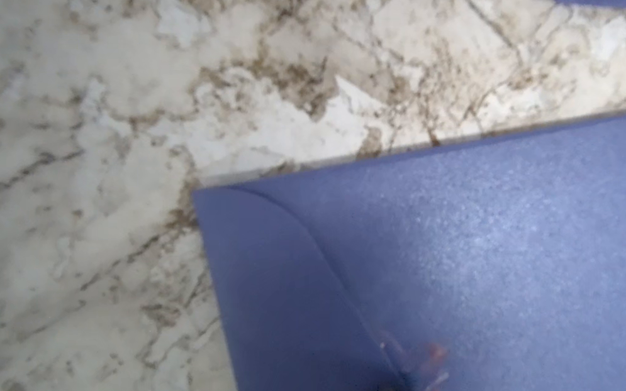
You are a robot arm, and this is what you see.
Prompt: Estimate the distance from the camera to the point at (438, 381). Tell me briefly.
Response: Maybe 92 mm.

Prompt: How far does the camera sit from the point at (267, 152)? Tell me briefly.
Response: I'd estimate 88 mm.

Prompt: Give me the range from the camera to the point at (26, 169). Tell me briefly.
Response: I'd estimate 90 mm.

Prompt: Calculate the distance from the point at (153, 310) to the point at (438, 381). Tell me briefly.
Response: About 62 mm, straight-line.

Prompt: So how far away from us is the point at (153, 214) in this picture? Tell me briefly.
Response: About 91 mm.

